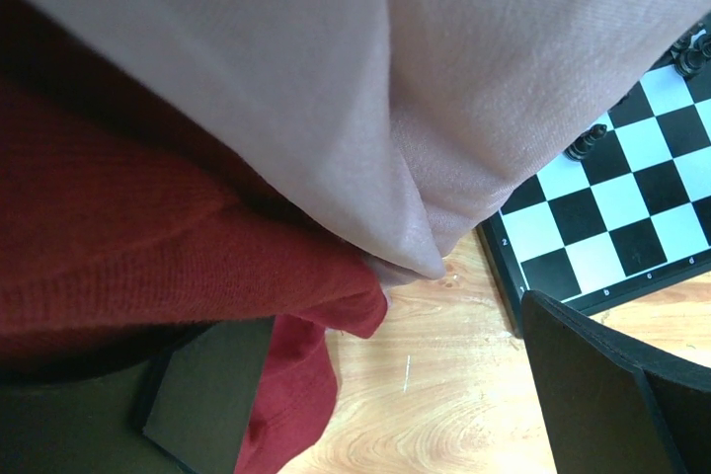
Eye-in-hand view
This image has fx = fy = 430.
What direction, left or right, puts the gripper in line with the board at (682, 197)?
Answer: right
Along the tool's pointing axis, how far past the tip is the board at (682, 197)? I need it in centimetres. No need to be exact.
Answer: approximately 13 cm
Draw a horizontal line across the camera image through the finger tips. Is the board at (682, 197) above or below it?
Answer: above
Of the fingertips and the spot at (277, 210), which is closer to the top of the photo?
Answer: the spot at (277, 210)
